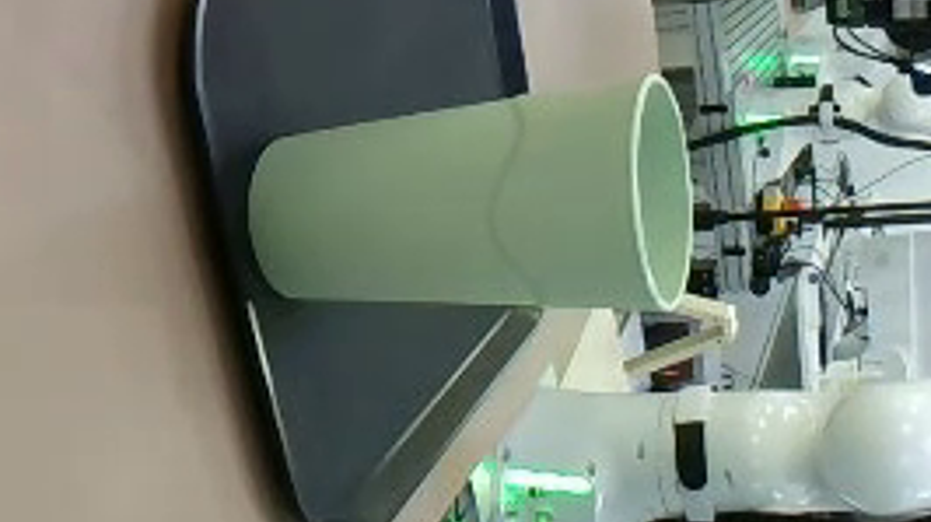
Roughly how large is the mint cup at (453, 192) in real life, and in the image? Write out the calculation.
Real size ≈ 16.9 cm
Edges: (250, 192), (691, 192)
Size in the image = 691 − 250 = 441 px
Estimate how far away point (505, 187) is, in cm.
42.4
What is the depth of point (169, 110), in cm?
42.7
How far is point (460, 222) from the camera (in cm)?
43.2
